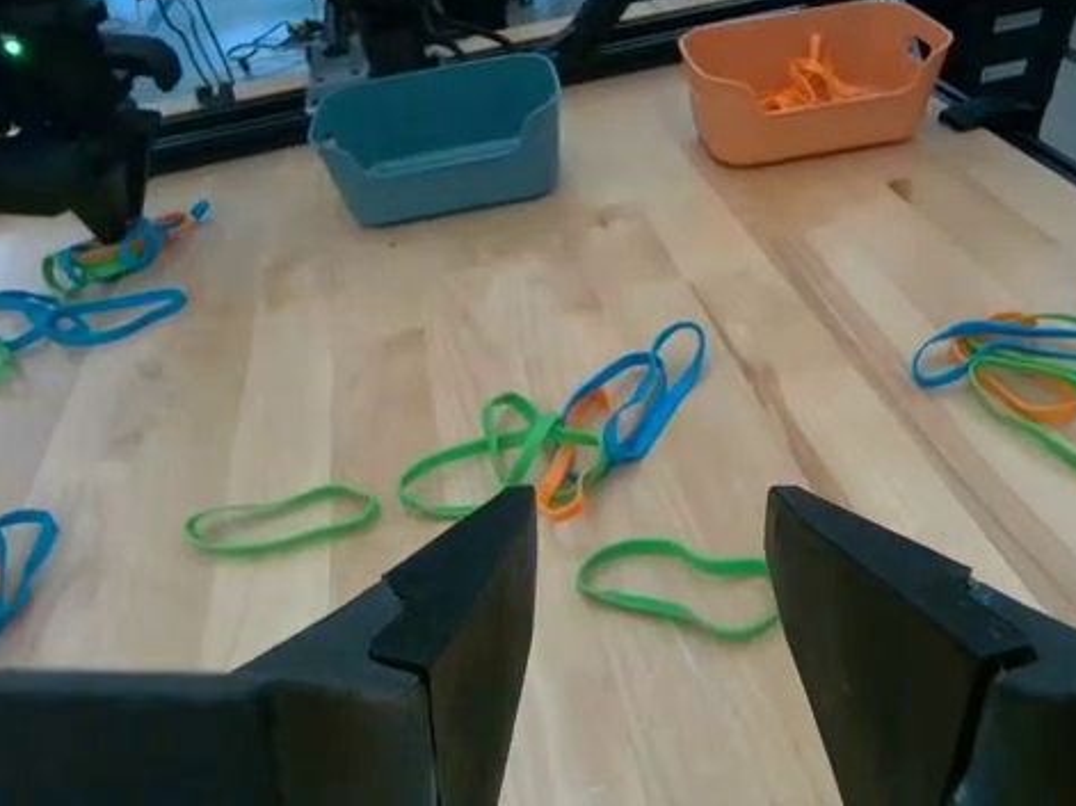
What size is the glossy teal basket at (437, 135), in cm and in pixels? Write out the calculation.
Real span: about 14.1 cm
Edge pixels: (324, 161), (558, 119)
Span in pixels = sqrt((558 - 324)^2 + (161 - 119)^2) = 238 px
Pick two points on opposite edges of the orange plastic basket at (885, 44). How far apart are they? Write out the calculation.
Real span: about 14.8 cm
Edge pixels: (692, 102), (942, 59)
Span in pixels = sqrt((942 - 692)^2 + (102 - 59)^2) = 254 px
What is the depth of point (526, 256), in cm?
42.6
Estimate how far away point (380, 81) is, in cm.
49.3
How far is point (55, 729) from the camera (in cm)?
3.4
